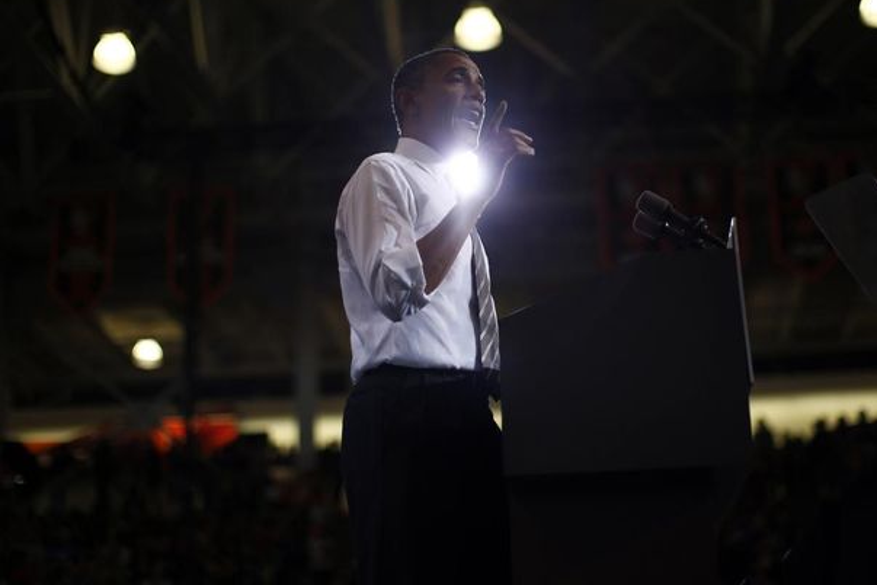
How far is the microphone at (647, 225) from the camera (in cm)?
260.5
